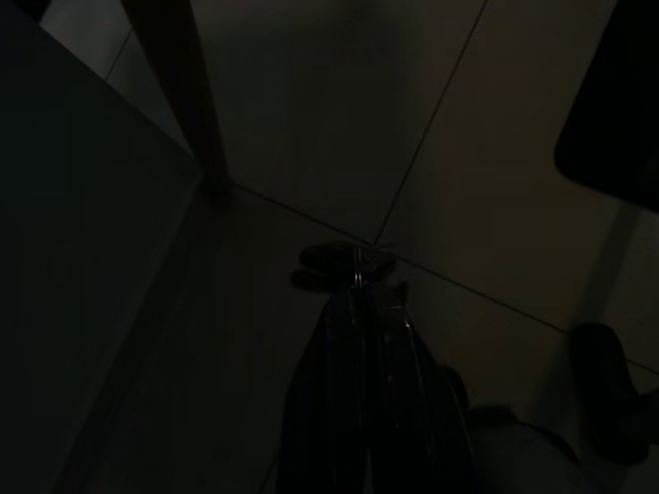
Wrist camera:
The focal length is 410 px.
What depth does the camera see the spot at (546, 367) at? 60.8cm.
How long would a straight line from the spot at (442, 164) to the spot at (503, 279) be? 20.2cm.
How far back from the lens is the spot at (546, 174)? 64.2cm.
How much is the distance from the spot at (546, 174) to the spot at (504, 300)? 21.0cm.
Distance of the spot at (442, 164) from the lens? 65.4cm.
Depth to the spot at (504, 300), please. 62.2cm.
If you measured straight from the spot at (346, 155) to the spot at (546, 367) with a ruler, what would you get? 44.3cm.
